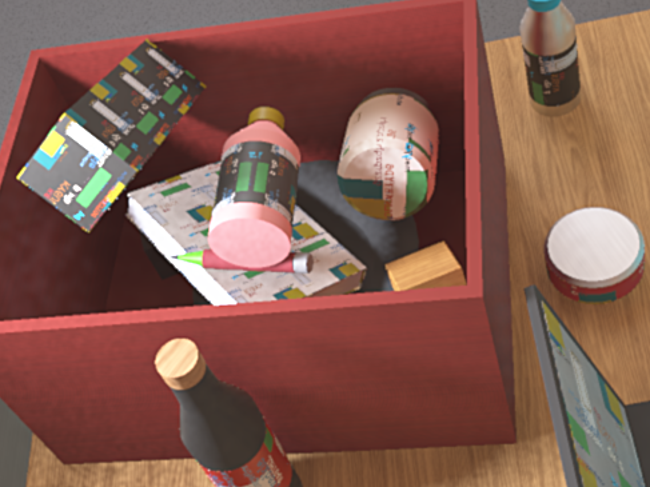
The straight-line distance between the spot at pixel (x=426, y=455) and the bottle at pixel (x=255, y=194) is 26.0 cm.
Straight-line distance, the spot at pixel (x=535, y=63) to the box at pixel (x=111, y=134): 43.4 cm.
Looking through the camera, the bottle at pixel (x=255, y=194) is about 88.7 cm away.
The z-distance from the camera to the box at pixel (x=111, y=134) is 83.8 cm.
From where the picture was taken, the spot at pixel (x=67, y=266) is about 103.8 cm away.
